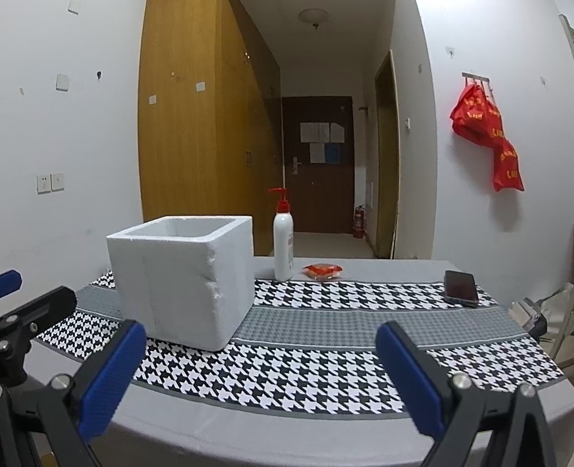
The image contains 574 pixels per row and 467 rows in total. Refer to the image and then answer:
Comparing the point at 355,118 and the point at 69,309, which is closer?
the point at 69,309

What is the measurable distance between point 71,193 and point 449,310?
1.59 m

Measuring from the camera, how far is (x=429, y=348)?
0.34 metres

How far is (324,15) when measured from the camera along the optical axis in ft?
6.96

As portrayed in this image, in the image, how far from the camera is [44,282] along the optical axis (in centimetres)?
92.0

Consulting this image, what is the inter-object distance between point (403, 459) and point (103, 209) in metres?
1.71

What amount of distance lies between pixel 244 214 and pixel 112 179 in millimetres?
1094

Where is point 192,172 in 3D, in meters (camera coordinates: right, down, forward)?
(-0.590, -0.385, 1.642)

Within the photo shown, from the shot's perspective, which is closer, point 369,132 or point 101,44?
point 101,44

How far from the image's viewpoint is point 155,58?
4.844 feet

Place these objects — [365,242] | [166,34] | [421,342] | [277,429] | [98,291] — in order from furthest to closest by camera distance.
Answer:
[365,242]
[166,34]
[98,291]
[421,342]
[277,429]

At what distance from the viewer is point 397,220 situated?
2.22 meters

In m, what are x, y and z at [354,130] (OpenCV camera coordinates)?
(1.021, -1.516, 3.819)

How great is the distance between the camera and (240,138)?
2053 mm

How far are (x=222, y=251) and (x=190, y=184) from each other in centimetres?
145.2

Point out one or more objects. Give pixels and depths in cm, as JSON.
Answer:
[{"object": "open patterned cloth", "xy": [305, 356], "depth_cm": 35.3}, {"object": "small red packet", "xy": [322, 271], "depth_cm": 60.6}, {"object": "pump bottle", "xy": [283, 247], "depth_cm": 58.5}, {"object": "dark phone", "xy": [461, 288], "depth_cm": 50.2}]

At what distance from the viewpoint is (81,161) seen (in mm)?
1145

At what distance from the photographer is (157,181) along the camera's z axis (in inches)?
66.33
